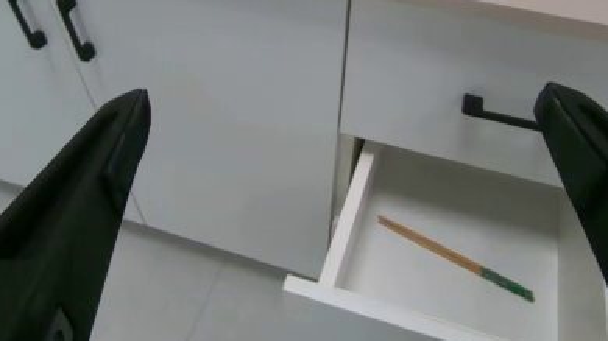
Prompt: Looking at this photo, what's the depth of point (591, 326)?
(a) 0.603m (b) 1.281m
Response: (a) 0.603m

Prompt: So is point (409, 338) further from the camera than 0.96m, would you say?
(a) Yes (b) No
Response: (b) No

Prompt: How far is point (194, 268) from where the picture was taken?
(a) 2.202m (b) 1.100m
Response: (b) 1.100m

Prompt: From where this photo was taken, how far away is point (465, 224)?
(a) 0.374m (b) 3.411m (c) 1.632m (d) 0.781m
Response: (d) 0.781m

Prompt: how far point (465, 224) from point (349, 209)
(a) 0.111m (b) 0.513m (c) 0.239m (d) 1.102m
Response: (c) 0.239m

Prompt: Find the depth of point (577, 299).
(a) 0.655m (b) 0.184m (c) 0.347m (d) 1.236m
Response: (a) 0.655m

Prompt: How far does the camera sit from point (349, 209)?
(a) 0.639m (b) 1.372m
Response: (a) 0.639m

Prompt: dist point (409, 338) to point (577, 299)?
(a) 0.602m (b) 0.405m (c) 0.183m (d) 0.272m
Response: (d) 0.272m

